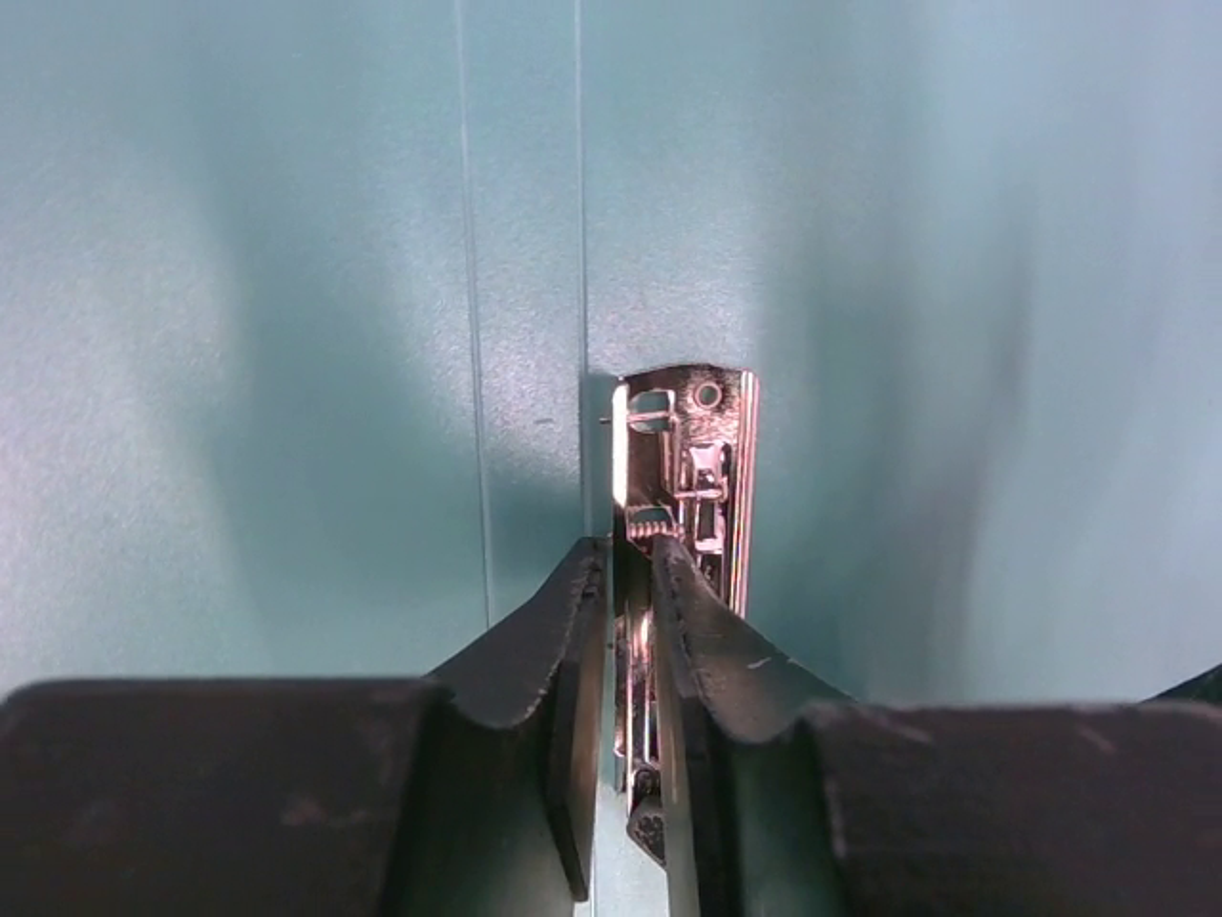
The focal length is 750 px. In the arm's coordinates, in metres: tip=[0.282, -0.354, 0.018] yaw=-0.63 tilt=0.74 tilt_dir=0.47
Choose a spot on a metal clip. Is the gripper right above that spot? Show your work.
Metal clip: pixel (680, 419)
Where the gripper would land: (620, 550)
Error right in the picture: about 0.008 m
Error up in the picture: about 0.028 m
Picture right, in the arm's axes = (cos(yaw), sin(yaw)) = (cos(-0.63), sin(-0.63)) = (0.808, -0.589)
Picture up, in the arm's axes = (-sin(yaw), cos(yaw)) = (0.589, 0.808)
Move = error right * picture right + error up * picture up = 0.008 * (0.808, -0.589) + 0.028 * (0.589, 0.808) = (0.023, 0.018) m
Target = tip + move = (0.282, -0.354) + (0.023, 0.018) = (0.305, -0.336) m
Distance to move = sqrt(0.023^2 + 0.018^2) = 0.029 m
Lined up (within 0.02 m)? 0.029 >= 0.02, so no
